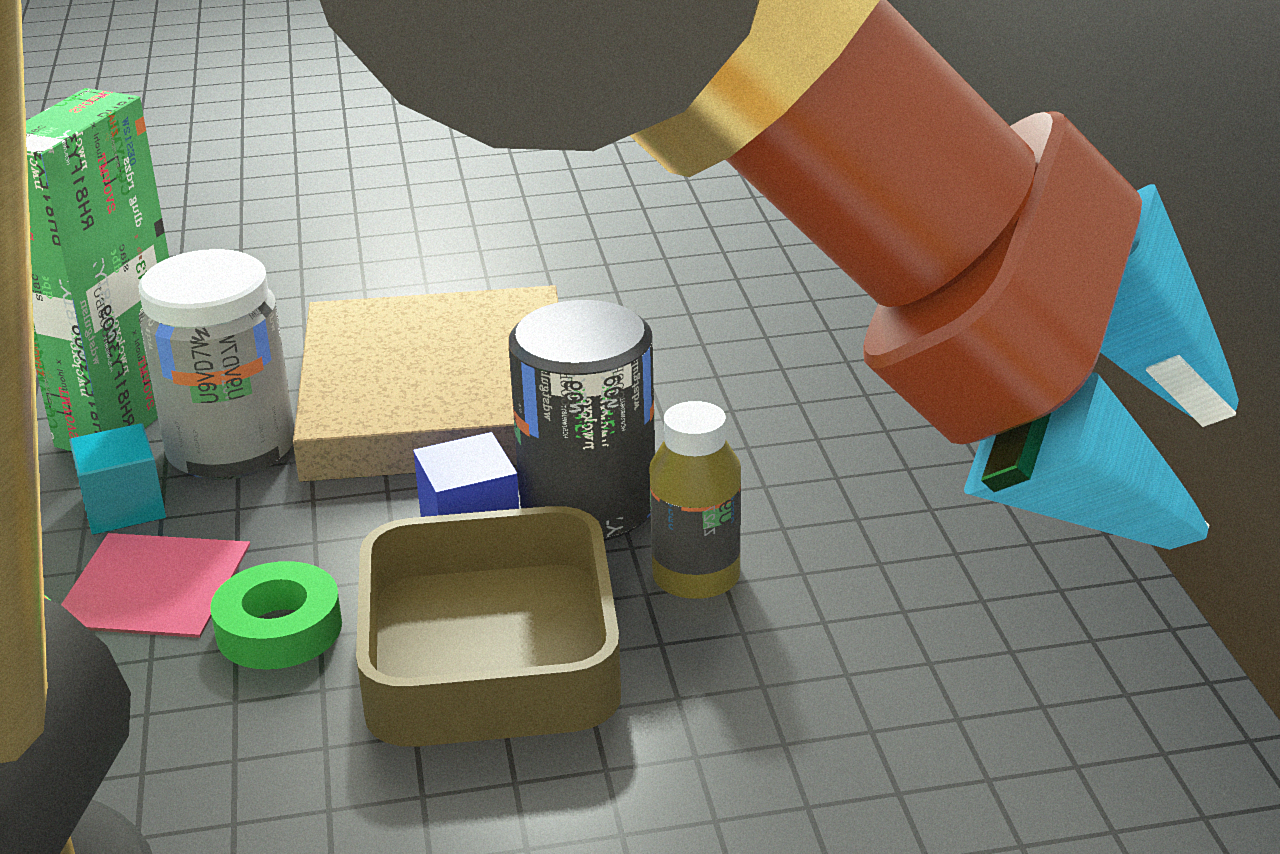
**Question:** What is the depth value of the cube at (117, 478)?
A: 25.4 inches
B: 37.7 inches
C: 83.0 inches
D: 55.9 inches
**Answer:** B

**Question:** So how far away from us is the spot at pixel (84, 178) in this picture?
A: 54.6 inches
B: 38.1 inches
**Answer:** B

**Question:** Which is closest to the camera between the jar at (216, 364) and the spot at pixel (701, 738)?
A: the spot at pixel (701, 738)
B: the jar at (216, 364)
**Answer:** A

**Question:** Does the spot at pixel (142, 668) appear closer to the camera than the spot at pixel (133, 415) in this picture?
A: No
B: Yes
**Answer:** B

**Question:** Let me know whether the box at (405, 378) is farther from the camera than 100 inches.
A: Yes
B: No
**Answer:** B

**Question:** Could you tell me how far apart the box at (405, 378) and the cube at (117, 478) really are?
A: 12.9 inches
B: 7.0 inches
C: 3.8 inches
**Answer:** B

**Question:** What is the distance between the camera and the spot at pixel (630, 476)?
A: 23.4 inches
B: 57.9 inches
C: 36.8 inches
**Answer:** C

**Question:** what is distance of the spot at pixel (912, 53) to the camera
A: 17.3 inches
B: 24.7 inches
**Answer:** A

